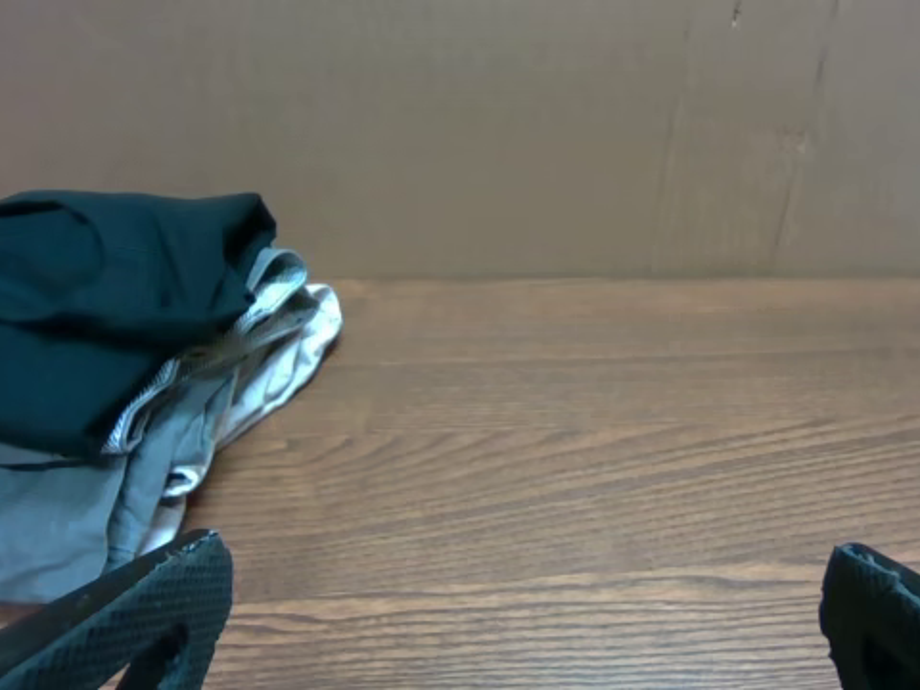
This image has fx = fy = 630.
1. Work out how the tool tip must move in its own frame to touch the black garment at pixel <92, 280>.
Left by 20.3 cm, down by 2.6 cm, forward by 19.9 cm
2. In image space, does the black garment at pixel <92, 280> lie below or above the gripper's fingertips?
Above
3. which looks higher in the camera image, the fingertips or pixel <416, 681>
The fingertips
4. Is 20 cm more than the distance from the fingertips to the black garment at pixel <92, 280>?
Nope
